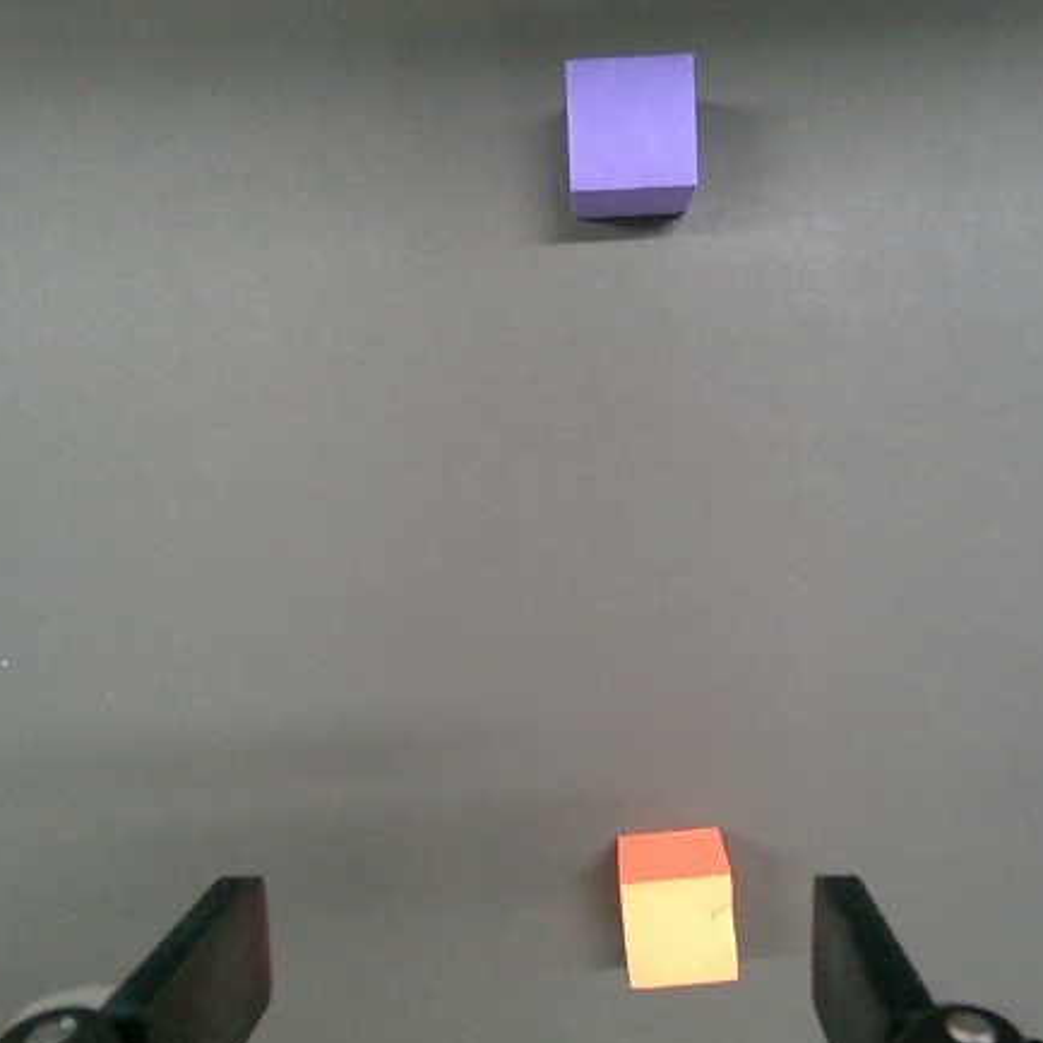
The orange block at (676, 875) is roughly 5.9 cm across.
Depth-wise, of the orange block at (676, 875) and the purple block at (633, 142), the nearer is the purple block.
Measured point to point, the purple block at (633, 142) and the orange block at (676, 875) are 37.8 cm apart.
